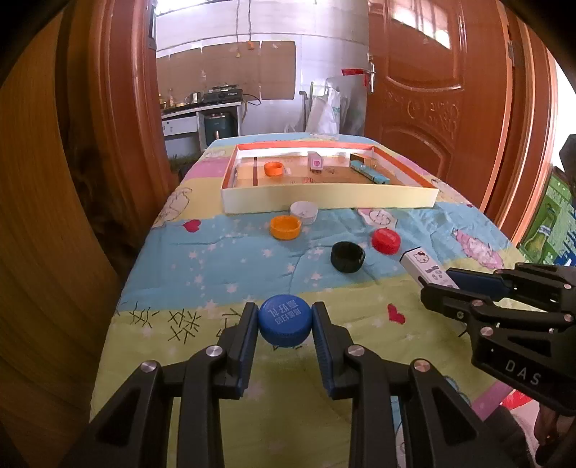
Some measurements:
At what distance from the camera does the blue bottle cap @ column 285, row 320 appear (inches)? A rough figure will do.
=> 4 in
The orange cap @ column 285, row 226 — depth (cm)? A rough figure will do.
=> 22 cm
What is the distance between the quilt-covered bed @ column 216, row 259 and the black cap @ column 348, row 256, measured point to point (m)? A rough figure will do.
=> 0.12 m
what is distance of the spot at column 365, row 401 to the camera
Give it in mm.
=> 53 mm
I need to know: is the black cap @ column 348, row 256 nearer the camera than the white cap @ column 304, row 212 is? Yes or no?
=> Yes
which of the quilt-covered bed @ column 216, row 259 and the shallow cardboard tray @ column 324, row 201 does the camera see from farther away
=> The shallow cardboard tray
